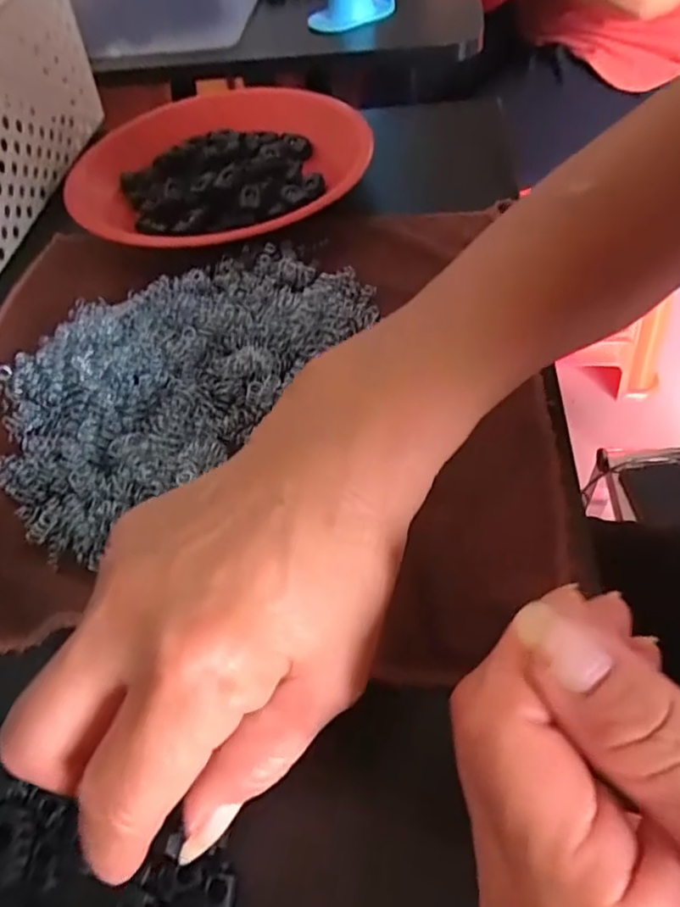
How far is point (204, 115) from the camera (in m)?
0.392
